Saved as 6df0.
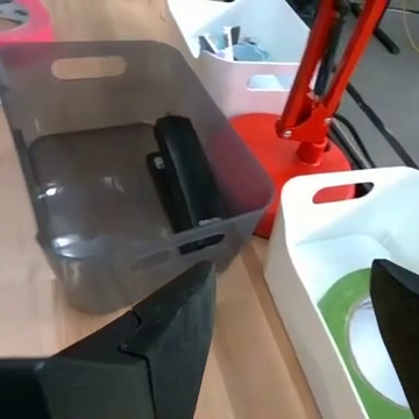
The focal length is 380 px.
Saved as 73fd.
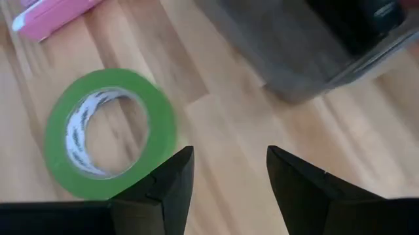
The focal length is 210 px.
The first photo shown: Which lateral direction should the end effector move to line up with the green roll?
right
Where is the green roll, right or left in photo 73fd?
left
